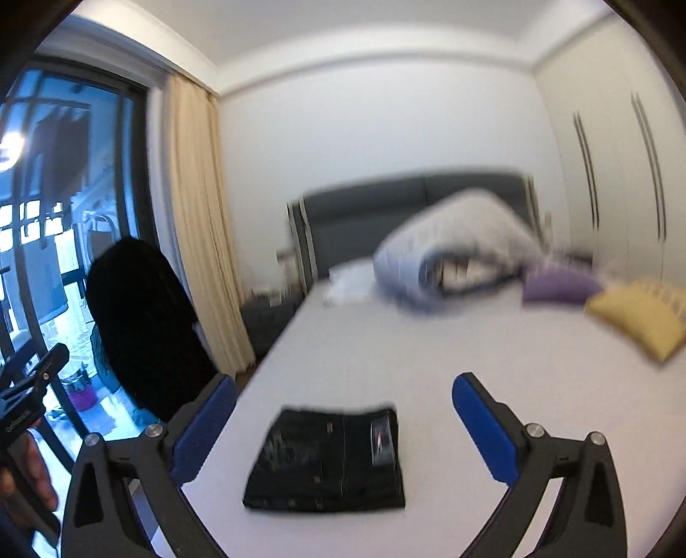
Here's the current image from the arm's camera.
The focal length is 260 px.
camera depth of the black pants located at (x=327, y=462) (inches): 14.0
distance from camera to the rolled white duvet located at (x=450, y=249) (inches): 37.9
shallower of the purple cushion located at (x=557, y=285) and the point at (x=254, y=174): purple cushion located at (x=557, y=285)
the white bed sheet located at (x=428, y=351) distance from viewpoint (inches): 27.7
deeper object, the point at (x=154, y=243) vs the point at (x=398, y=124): point at (x=398, y=124)
